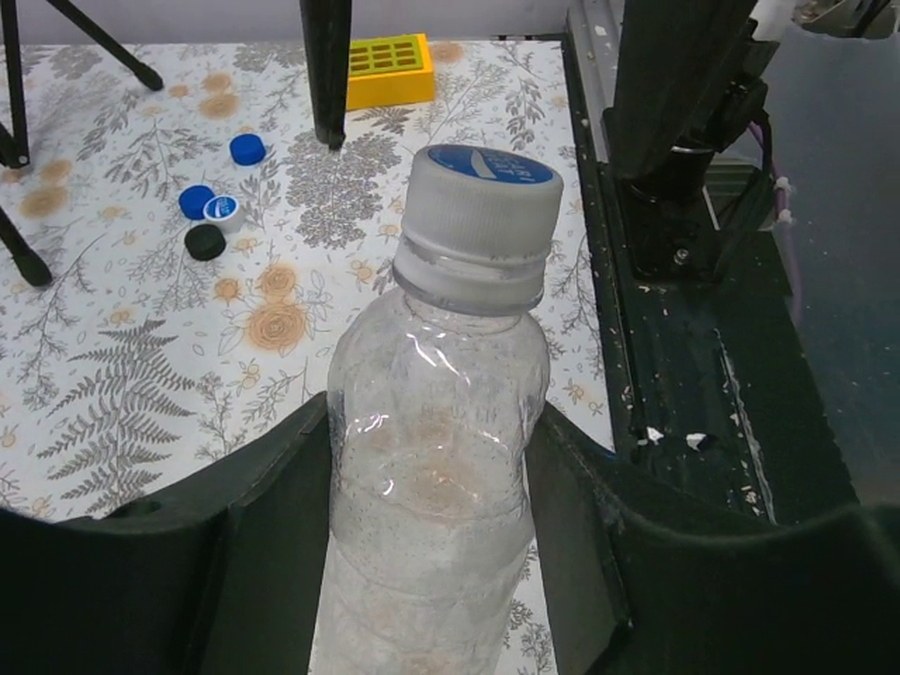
Query: Counting pixel columns from the left edge, does the black cap @ [204, 239] sit in a higher-numbered column than the bottle @ [439, 376]?
Result: no
Query: A person stands opposite the camera, facing it. Is 'reach left from the black cap @ [204, 239]' the right advice for getting the yellow block @ [370, 90]?
Result: yes
Query: Should the photographer's focus distance for the yellow block @ [370, 90] be set farther or nearer compared with that for the bottle @ [439, 376]?
Result: farther
Query: If you moved straight from the lens to each object at the same pace, which trip, to the bottle @ [439, 376] or the black cap @ [204, 239], would be quicker?
Result: the bottle
Query: If you crop this photo from the top edge downward, is the black cap @ [204, 239] the last of the two to be cut away, compared with the bottle @ [439, 376]?
Result: no
